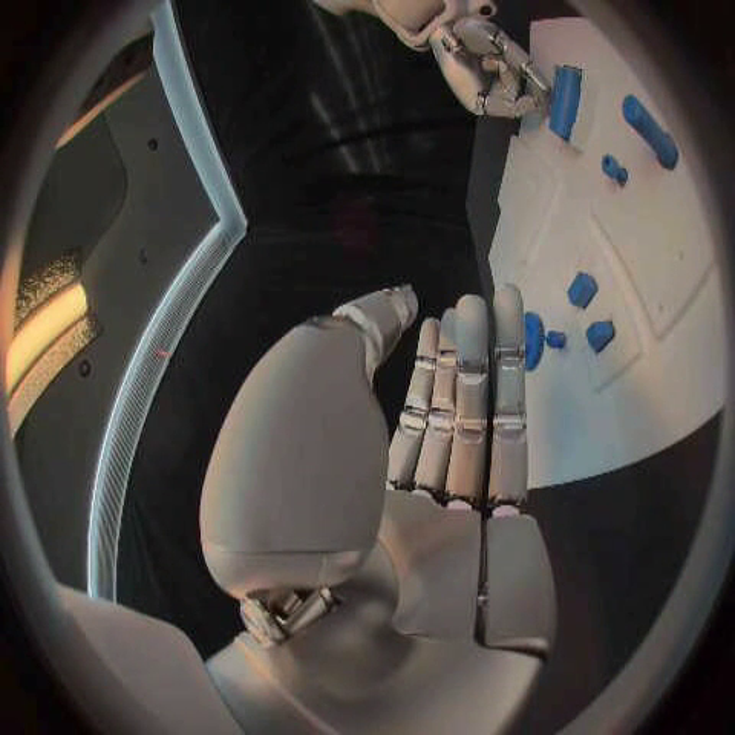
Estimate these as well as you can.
> From the spot at (259, 261), how far is the spot at (388, 147)?
1: 0.925 m
2: 0.525 m
3: 0.298 m
1
> From the camera's point of view, how much farther is the spot at (225, 245) than the spot at (235, 300)?
1: 1.472 m
2: 0.740 m
3: 0.187 m
4: 0.373 m
3
> Which is closest to the camera between the spot at (411, 242) and the spot at (512, 256)?
1: the spot at (411, 242)
2: the spot at (512, 256)
2
